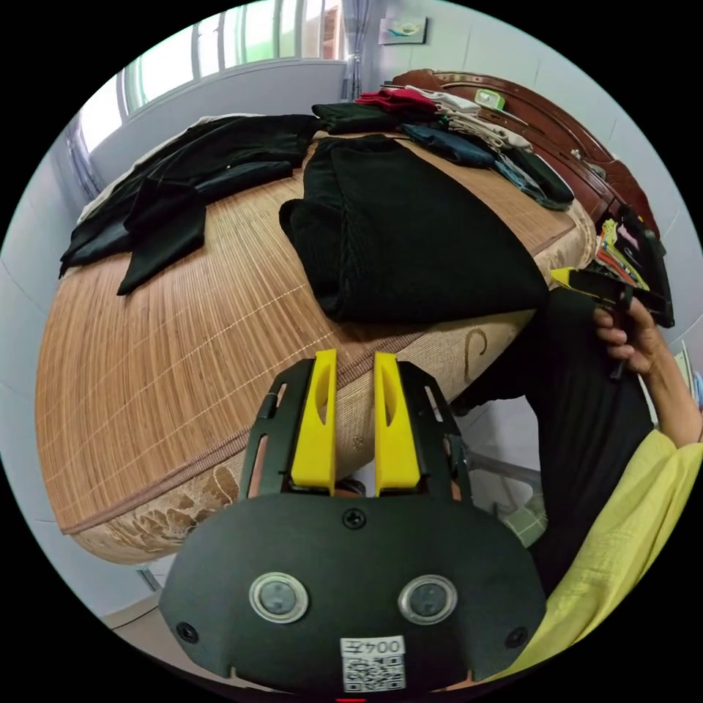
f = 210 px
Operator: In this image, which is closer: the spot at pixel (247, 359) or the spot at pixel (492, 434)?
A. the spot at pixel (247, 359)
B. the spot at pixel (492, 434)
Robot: A. the spot at pixel (247, 359)
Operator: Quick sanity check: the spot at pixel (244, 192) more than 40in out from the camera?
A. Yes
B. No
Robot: B. No
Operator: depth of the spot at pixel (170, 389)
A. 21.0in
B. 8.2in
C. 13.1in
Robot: B. 8.2in
